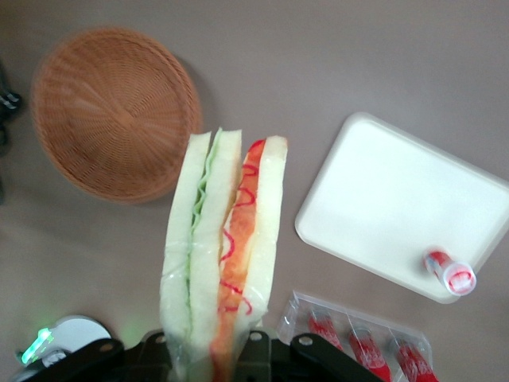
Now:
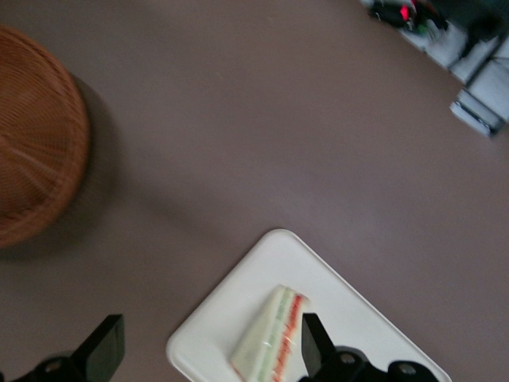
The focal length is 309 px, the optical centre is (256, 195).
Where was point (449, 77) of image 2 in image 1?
out of view
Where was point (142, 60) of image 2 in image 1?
[205, 17]
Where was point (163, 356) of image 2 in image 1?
[293, 236]
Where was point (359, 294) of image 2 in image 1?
[428, 149]
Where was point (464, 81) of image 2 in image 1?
out of view
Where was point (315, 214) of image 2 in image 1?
[378, 98]
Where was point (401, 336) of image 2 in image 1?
[468, 171]
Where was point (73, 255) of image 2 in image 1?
hidden
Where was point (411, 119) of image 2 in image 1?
out of view
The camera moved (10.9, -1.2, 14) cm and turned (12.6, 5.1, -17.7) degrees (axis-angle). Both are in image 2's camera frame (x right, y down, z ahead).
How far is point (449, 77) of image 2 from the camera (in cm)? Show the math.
Same point in image 1: out of view, so can't triangulate
Estimated depth ≈ 46.9 cm
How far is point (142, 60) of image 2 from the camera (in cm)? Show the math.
Same point in image 1: (205, 17)
Lens distortion: small
Without the rotation = (205, 17) rotated by (-12.6, -5.1, 17.7) degrees = (225, 86)
Parallax in x = 225 - 142 = 83 px
Pixels from centre = 225 - 256 = -31 px
Depth = (focal length × move right - pixels from centre × move ahead) / parallax = (309 × 10.9 - (-31) × 14) / 83 = (3368.1 - (-434)) / 83 = 3802.1 / 83 = 45.8 cm
